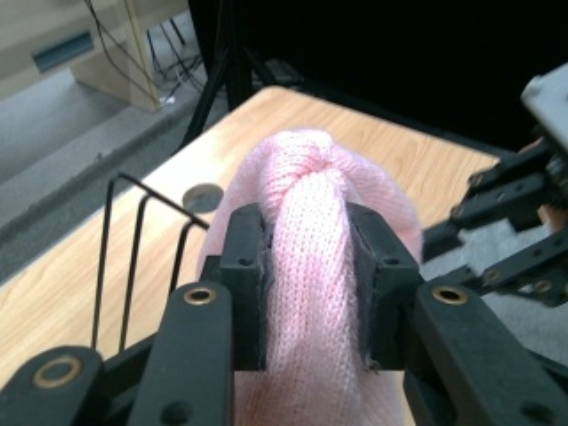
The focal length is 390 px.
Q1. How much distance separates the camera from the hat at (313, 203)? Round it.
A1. I'd estimate 10 centimeters.

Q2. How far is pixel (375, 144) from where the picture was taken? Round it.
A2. Maybe 50 centimeters.

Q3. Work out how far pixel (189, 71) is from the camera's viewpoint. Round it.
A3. It's roughly 184 centimeters from the lens.

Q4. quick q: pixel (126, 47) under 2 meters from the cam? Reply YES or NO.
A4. YES

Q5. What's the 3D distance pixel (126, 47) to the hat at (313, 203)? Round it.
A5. Just about 158 centimeters.

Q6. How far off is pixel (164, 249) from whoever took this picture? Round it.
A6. Around 39 centimeters.

